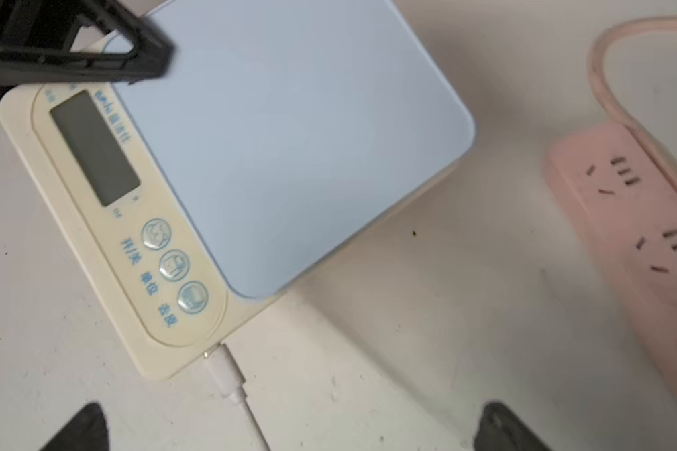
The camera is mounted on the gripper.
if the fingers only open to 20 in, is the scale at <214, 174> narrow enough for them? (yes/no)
Yes.
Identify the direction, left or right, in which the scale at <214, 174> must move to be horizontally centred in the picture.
Right.
